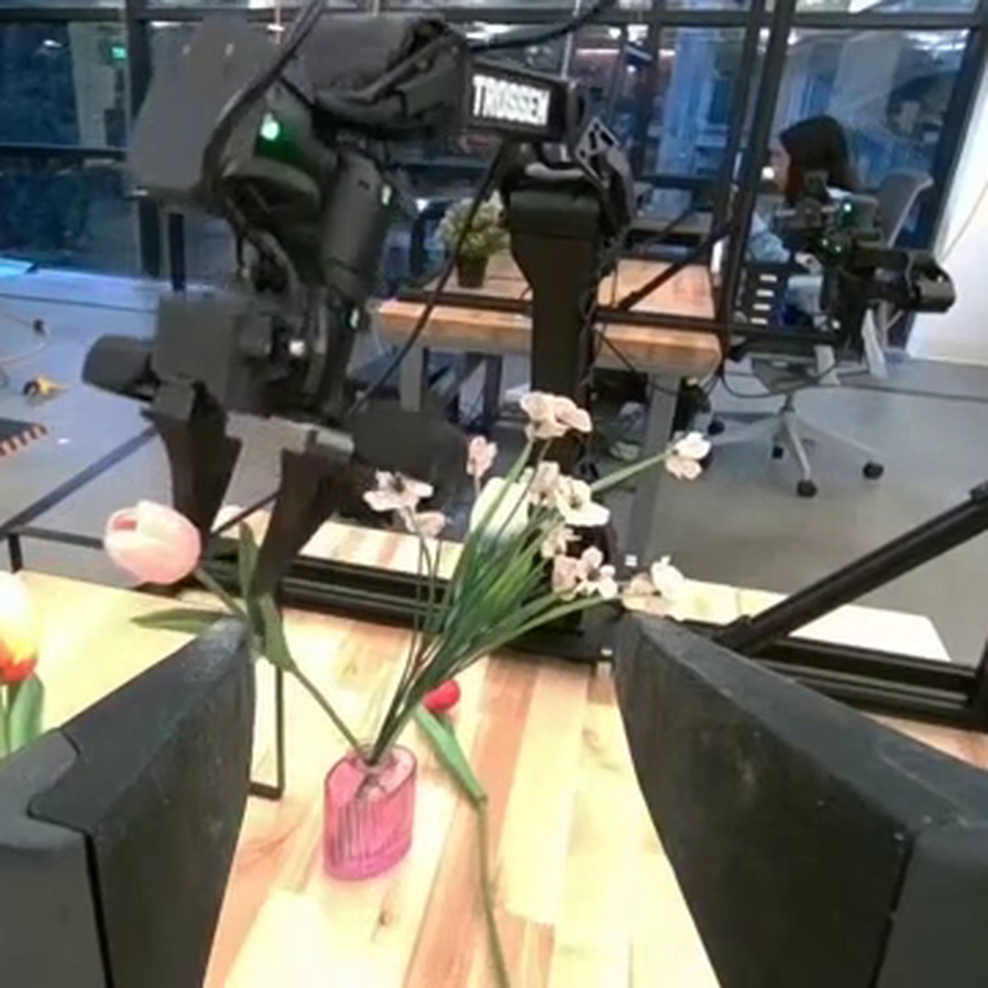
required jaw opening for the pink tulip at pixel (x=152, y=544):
4 centimetres
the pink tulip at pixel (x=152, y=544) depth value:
40 centimetres
